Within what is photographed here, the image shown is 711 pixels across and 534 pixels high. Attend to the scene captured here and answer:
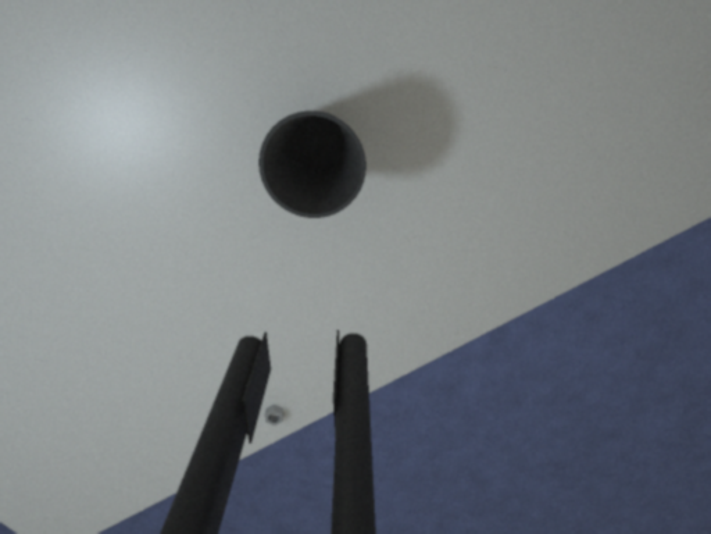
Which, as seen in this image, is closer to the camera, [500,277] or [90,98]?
[90,98]

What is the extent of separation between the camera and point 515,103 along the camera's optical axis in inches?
15.12

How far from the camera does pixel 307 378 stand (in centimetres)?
49.7

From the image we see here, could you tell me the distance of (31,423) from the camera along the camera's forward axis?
20.14 inches

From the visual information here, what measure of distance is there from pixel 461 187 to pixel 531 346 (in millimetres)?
999

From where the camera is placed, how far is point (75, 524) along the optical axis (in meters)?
0.582

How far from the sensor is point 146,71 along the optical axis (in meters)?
0.366

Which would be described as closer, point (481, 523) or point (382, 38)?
point (382, 38)

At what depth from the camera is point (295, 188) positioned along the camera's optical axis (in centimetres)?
34.5

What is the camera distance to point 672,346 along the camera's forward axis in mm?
1297

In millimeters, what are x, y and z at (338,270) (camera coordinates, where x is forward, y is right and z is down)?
(444, -17, 3)

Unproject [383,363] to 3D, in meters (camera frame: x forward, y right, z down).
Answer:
(0.491, 0.030, 0.103)

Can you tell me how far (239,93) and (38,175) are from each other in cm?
19.1

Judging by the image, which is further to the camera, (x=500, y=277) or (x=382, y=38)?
(x=500, y=277)

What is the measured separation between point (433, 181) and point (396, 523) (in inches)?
59.23

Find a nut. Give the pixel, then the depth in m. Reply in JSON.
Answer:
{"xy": [271, 417], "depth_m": 0.513}

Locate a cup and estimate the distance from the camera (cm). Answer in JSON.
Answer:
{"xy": [311, 164], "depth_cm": 39.6}

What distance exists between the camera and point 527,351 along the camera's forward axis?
128.8cm

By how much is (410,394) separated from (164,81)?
114.4 cm
